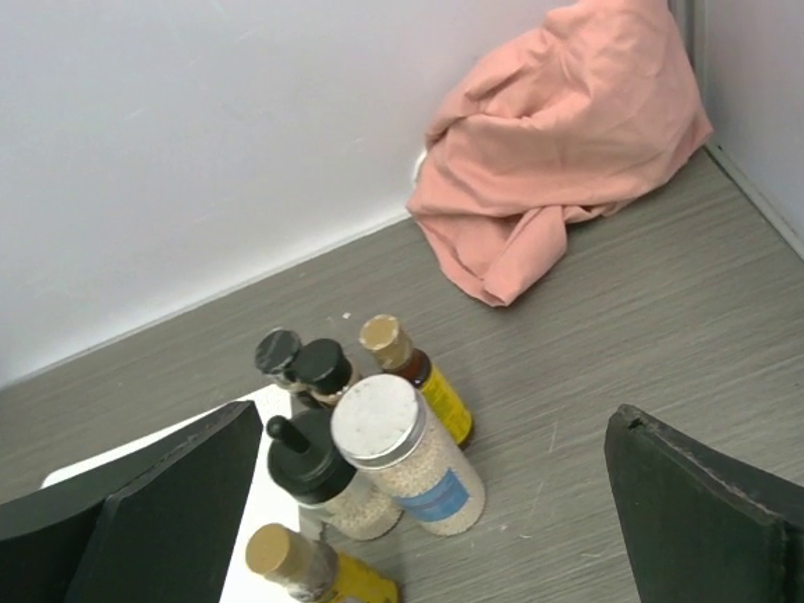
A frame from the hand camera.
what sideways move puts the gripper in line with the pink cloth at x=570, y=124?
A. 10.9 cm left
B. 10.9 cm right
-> B
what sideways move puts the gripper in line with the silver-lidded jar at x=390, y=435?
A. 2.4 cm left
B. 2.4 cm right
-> A
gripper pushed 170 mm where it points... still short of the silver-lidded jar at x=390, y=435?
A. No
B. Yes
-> A
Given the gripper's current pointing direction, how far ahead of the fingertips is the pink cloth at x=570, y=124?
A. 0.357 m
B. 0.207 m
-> A
